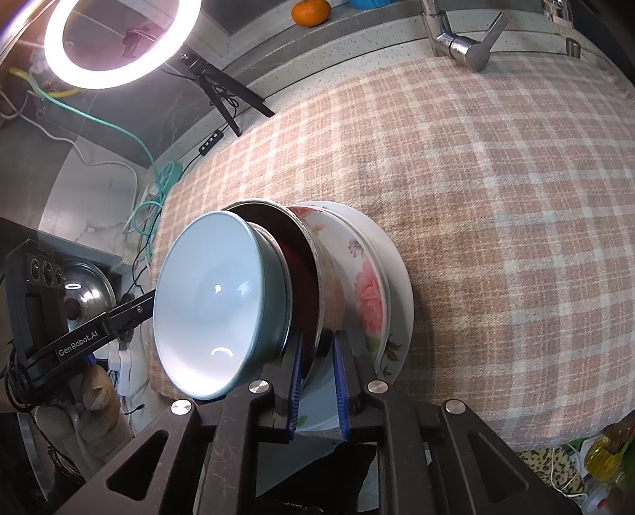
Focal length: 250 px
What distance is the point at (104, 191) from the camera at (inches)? The point at (104, 191) sits about 19.8 in away.
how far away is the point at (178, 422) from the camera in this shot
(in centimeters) 5.5 cm, roughly.
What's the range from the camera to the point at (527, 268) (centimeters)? It's roughly 14.7 cm from the lens.
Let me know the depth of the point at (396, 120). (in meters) Approximately 0.242 m.
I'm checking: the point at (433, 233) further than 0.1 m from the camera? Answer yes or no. Yes.
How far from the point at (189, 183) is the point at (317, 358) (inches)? I get 17.9 in.
